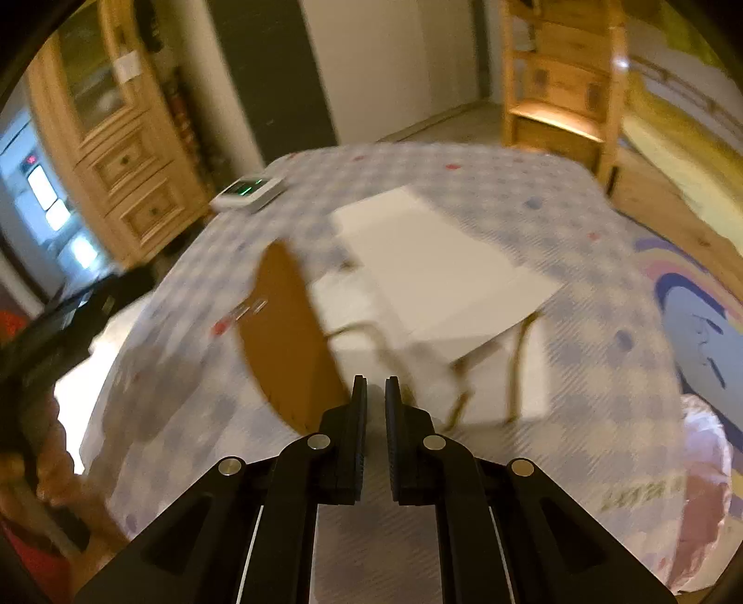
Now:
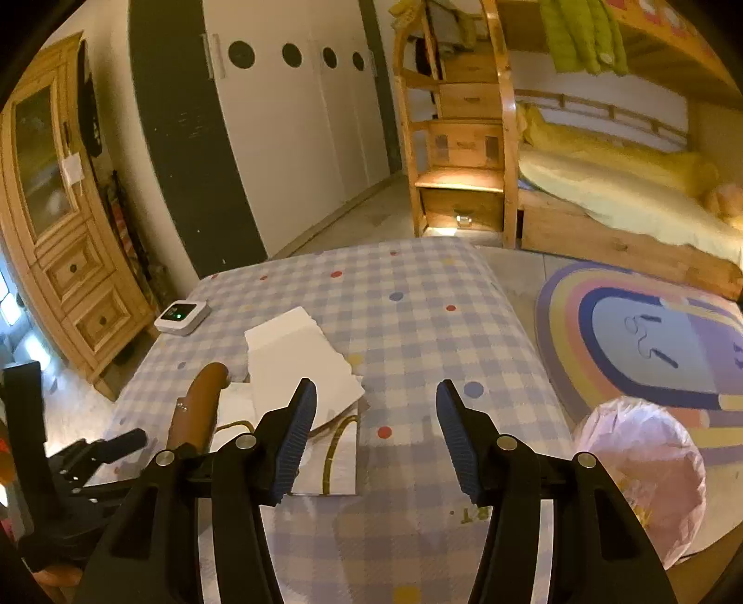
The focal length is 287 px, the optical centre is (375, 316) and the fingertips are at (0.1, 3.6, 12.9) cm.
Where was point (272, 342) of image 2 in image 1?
[377, 222]
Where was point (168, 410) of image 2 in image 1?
[218, 301]
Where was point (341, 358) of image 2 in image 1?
[493, 250]
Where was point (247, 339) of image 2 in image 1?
[337, 218]
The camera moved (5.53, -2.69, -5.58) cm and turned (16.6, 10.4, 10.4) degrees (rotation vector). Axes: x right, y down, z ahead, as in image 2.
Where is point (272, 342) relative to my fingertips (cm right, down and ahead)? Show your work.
Same point in image 1: (377, 222)
Lens distortion: too large to triangulate
Depth ≈ 27.2 cm
Right of the camera ≈ -10.2 cm
Down from the camera ≈ 2.5 cm
From the fingertips = (right, down, depth) - fingertips = (-10.2, 2.5, 27.2) - (0.1, 3.6, 12.9) = (-10.3, -1.1, 14.3) cm
Is that point where the fingertips would close? no
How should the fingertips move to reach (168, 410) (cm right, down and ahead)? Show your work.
Same point in image 1: (218, 301)
Lens distortion: too large to triangulate
Depth ≈ 21.9 cm
Right of the camera ≈ -20.6 cm
Down from the camera ≈ 9.4 cm
From the fingertips = (right, down, depth) - fingertips = (-20.6, 9.4, 21.9) - (0.1, 3.6, 12.9) = (-20.7, 5.8, 9.0) cm
Is that point where the fingertips would close? no
